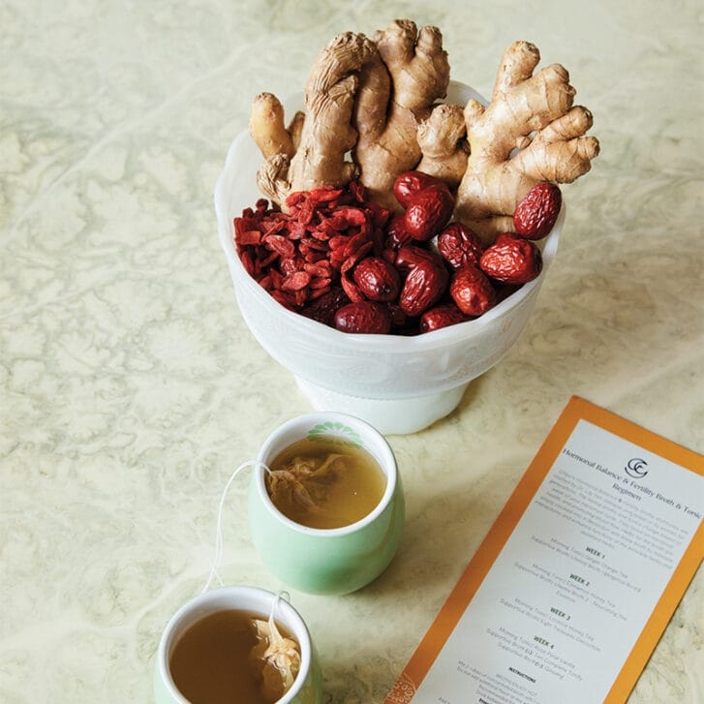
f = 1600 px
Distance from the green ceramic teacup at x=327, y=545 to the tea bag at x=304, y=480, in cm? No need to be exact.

Around 4 cm.

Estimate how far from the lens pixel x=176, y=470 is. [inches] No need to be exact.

Pixel x=176, y=470 sits about 35 in away.

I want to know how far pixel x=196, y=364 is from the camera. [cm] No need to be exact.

Roughly 92 cm from the viewpoint.

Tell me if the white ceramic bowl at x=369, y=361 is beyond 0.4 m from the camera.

Yes

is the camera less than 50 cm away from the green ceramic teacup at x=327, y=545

No

